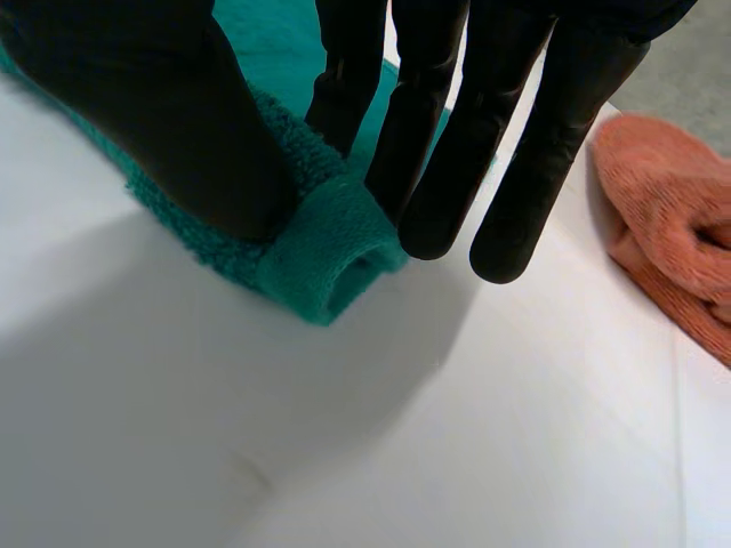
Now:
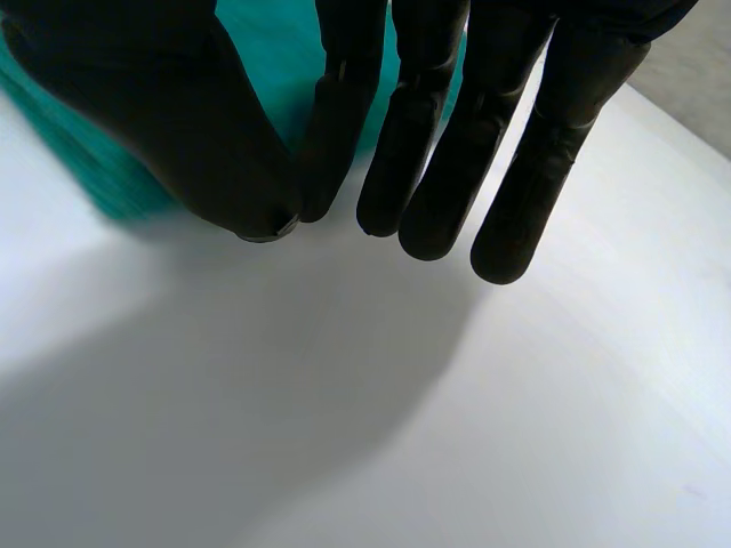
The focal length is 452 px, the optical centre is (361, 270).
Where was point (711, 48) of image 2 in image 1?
out of view
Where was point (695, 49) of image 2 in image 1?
out of view
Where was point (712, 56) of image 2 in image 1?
out of view
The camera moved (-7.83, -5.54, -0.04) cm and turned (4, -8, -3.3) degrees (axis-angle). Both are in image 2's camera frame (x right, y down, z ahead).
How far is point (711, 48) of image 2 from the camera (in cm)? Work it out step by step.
Match in image 1: out of view, so can't triangulate
Depth by eye ~ 53.0 cm
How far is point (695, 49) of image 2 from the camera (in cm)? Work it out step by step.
Match in image 1: out of view, so can't triangulate
Depth by eye ~ 53.9 cm
